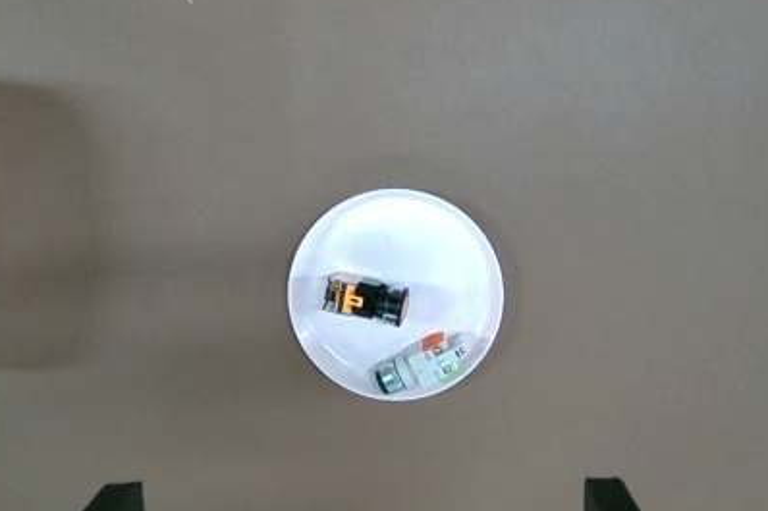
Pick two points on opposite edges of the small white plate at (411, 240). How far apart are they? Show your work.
Physical size: about 18.4 cm
Edge pixels: (288, 295), (502, 295)
Size in the image = 502 - 288 = 214 px
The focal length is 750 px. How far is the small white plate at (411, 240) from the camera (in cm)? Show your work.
Distance from the camera = focal length * physical size / size in the image = 750 * 18.4 / 214 = 64.5 cm
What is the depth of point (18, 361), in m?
0.67
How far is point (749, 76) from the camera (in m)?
0.62
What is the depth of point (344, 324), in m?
0.66
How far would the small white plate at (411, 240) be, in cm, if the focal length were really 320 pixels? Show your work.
Distance from the camera = focal length * physical size / size in the image = 320 * 18.4 / 214 = 27.5 cm
